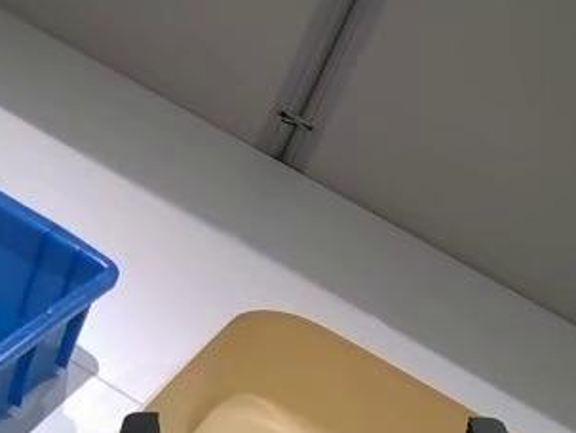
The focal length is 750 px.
Between the spot at pixel [177, 194] and the spot at pixel [177, 101], the one that comes first in depth is the spot at pixel [177, 194].
The camera is separated from the spot at pixel [154, 76] by 36 in.
Out of the spot at pixel [52, 382] and the spot at pixel [154, 236], closest to the camera is the spot at pixel [52, 382].
The estimated depth of the spot at pixel [546, 223] from the camera is 33 in.
The camera sees the spot at pixel [346, 369] at a depth of 18 in.
The Euclidean distance from the spot at pixel [346, 369] to the spot at pixel [177, 194] measures 12 in.
